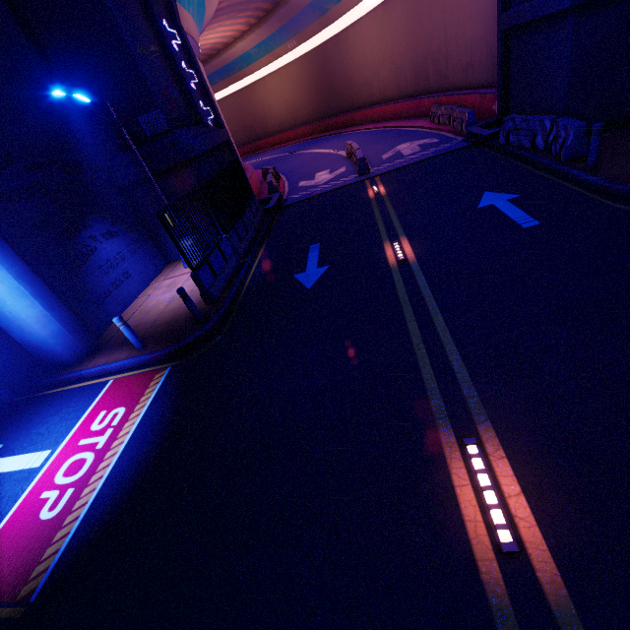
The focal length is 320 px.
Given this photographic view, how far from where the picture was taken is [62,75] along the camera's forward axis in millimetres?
10727

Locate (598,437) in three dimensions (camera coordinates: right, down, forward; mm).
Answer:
(3215, 1392, 3578)

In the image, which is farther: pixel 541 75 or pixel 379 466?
pixel 541 75

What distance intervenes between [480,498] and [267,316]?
588cm

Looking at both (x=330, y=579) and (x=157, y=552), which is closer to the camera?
(x=330, y=579)

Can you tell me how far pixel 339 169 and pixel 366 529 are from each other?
63.2 ft

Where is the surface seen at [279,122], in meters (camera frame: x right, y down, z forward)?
(-4.79, -25.68, 42.03)

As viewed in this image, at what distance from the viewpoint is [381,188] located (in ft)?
44.3

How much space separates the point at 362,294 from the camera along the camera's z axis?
7457mm

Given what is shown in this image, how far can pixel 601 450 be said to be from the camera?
137 inches

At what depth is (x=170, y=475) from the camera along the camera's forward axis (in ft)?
16.7

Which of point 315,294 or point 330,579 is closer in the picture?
point 330,579

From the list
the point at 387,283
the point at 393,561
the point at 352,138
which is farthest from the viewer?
the point at 352,138

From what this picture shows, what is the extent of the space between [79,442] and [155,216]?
9.51m

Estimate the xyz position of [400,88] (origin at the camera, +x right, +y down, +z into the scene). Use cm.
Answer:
(693, -1846, 2562)

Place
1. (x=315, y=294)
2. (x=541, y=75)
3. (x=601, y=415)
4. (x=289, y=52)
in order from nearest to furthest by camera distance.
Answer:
1. (x=601, y=415)
2. (x=315, y=294)
3. (x=541, y=75)
4. (x=289, y=52)

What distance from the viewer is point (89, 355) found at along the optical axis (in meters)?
9.23

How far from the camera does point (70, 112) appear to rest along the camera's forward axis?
11.0 m

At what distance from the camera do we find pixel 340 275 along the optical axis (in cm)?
858

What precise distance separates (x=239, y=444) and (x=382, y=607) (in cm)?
291

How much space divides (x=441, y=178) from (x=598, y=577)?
12164 mm

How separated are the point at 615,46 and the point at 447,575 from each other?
14205mm

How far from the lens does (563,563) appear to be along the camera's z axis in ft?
9.44
